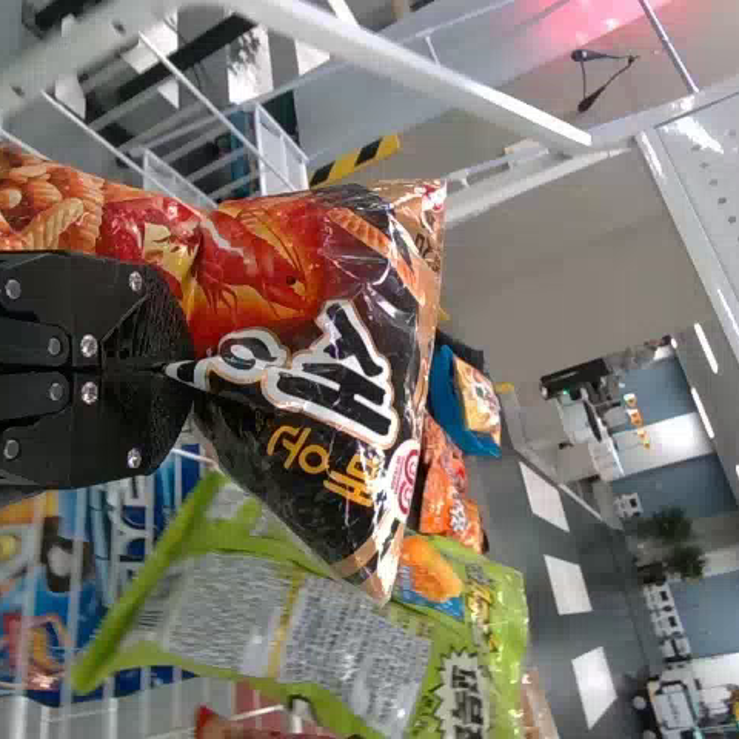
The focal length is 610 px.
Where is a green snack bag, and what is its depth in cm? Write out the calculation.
Location: (228, 601)
Endpoints: (135, 580), (524, 646)
Size in the image = √((524 - 135)² + (646 - 580)²) = 395 px
Physical size ≈ 22.1 cm
Distance = focal length × physical size / size in the image = 610 × 22.1 / 395 = 34.1 cm
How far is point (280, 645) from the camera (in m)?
0.312
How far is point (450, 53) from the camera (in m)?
1.890
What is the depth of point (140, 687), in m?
0.384
